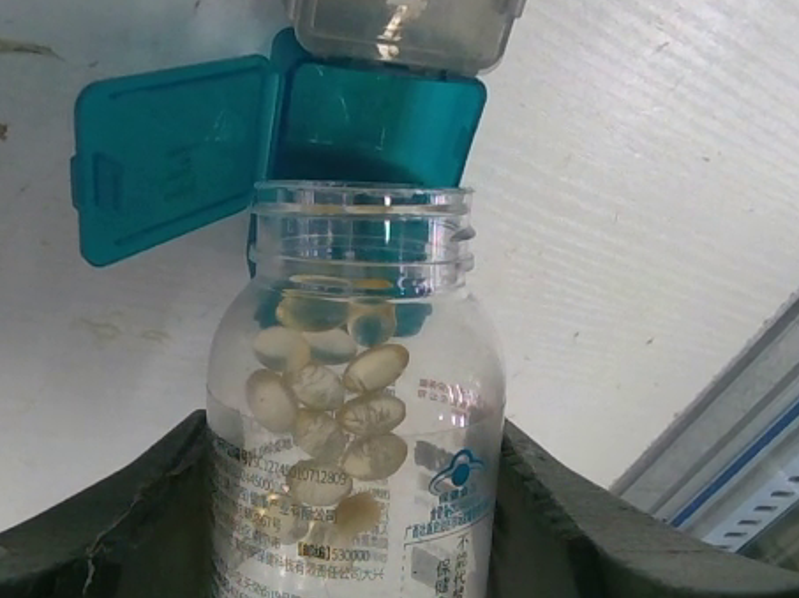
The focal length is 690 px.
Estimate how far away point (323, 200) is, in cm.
9.8
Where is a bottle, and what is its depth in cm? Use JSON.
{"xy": [358, 374], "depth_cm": 9.7}
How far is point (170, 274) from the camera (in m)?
0.16
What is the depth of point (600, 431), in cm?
24.7
